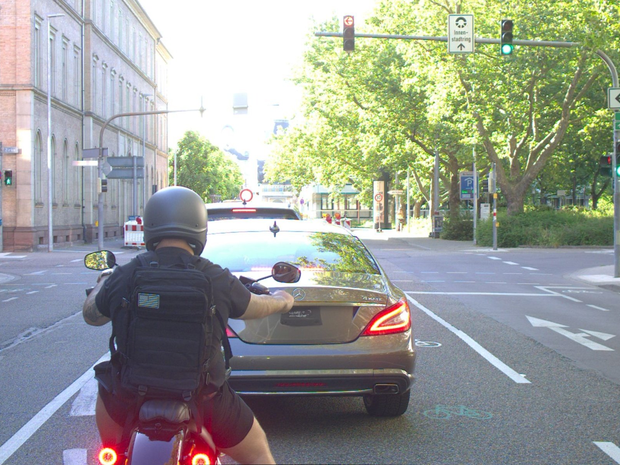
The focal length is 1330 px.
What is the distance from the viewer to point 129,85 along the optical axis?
70.6 metres

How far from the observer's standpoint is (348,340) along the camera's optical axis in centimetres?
863

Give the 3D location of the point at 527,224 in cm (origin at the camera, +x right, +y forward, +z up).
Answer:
(909, 5555, 31)

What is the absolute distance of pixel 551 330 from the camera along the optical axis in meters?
17.3

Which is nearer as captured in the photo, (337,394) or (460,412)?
(337,394)

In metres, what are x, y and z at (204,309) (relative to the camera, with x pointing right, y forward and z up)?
(-0.39, 4.87, -0.28)

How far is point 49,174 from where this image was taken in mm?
50499

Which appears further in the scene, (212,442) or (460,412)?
(460,412)

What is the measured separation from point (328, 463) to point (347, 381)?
62 cm

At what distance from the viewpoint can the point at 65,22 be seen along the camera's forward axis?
173 ft

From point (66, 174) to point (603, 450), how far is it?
154ft

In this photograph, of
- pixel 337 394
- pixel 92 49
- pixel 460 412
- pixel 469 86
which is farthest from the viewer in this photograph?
pixel 92 49

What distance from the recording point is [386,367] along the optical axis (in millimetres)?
8600

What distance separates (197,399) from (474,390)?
6.73 meters

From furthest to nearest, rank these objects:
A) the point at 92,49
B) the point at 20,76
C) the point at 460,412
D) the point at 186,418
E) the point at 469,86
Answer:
1. the point at 92,49
2. the point at 469,86
3. the point at 20,76
4. the point at 460,412
5. the point at 186,418

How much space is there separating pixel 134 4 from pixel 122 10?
4402mm

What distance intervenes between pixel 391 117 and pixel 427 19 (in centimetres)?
2113

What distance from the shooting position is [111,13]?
64.1 meters

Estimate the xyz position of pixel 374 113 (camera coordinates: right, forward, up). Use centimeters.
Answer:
(367, 7552, 671)

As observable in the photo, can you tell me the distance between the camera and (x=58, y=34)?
51.4 m

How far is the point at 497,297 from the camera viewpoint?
2402 cm

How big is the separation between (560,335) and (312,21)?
60.0 metres
